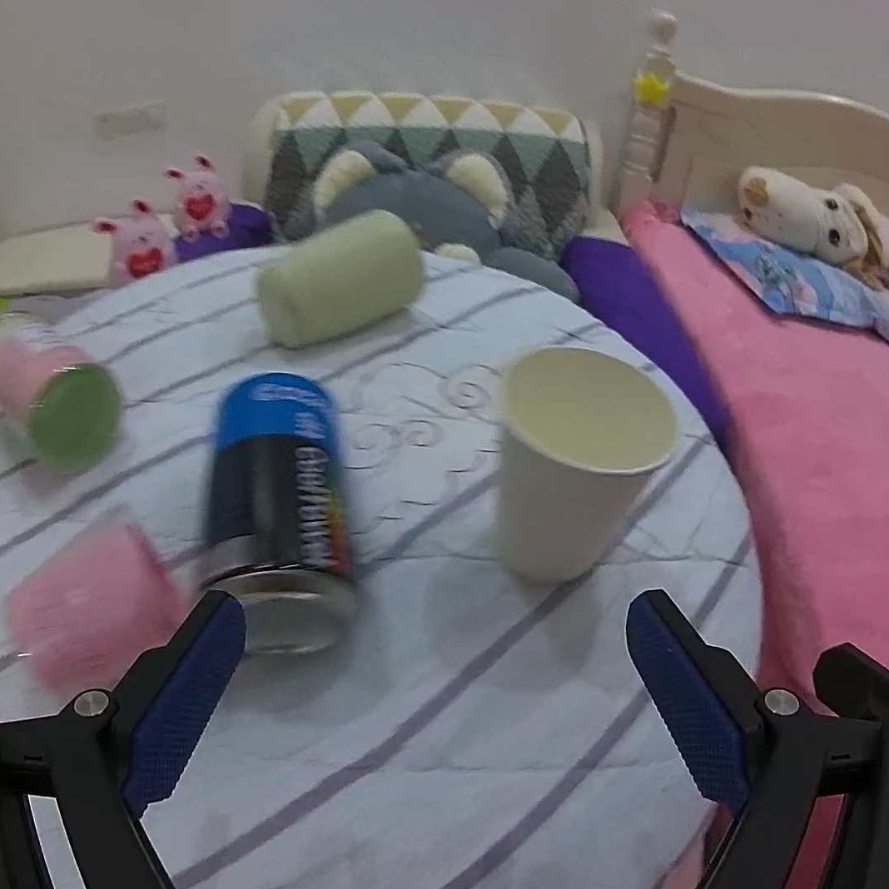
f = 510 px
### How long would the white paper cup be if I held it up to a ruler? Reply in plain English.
Around 9.3 cm, longest side.

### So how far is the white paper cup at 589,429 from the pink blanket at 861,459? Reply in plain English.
Around 61.9 cm, point to point.

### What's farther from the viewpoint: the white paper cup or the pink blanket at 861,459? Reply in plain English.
My answer is the pink blanket.

